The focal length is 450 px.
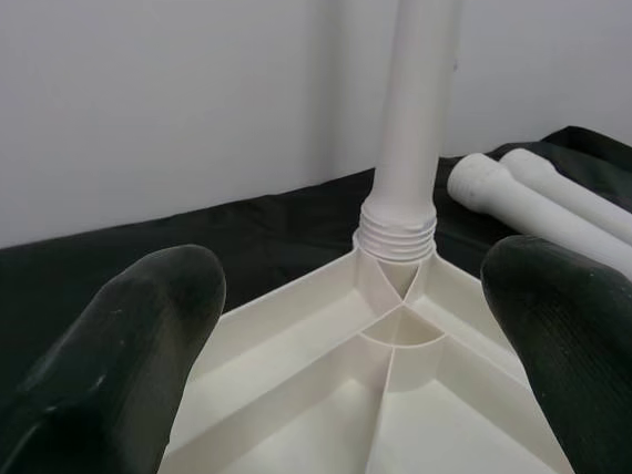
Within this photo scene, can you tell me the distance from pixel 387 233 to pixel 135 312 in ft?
0.78

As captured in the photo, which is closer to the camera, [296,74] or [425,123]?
[425,123]

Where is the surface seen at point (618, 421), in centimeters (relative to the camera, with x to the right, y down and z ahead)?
(4.2, 2.6, 6.3)

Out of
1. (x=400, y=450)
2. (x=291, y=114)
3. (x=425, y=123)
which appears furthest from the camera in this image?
(x=291, y=114)

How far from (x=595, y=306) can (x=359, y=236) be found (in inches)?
9.49

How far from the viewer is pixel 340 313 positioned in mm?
287

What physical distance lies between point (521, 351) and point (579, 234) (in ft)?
1.04

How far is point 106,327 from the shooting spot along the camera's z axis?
0.06m

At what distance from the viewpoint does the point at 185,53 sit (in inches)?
13.62

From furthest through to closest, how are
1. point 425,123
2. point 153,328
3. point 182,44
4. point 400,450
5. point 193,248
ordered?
point 182,44, point 425,123, point 400,450, point 193,248, point 153,328

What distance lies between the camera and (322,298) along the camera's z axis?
285 millimetres

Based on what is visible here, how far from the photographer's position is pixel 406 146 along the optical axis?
0.898 ft

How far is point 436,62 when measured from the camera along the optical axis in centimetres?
24.6

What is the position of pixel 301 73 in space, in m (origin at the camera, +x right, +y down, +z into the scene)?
(-0.014, -0.151, 0.413)

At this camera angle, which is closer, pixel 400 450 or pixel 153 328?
pixel 153 328

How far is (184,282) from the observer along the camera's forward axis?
3.28 inches

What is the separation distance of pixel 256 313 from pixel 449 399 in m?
0.11

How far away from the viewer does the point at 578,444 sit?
0.231 ft

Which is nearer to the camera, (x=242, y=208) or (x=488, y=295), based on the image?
(x=488, y=295)

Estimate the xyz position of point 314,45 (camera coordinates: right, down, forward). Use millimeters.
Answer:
(-2, -173, 405)

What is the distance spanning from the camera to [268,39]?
37.9cm

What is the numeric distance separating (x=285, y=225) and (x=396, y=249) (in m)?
0.13
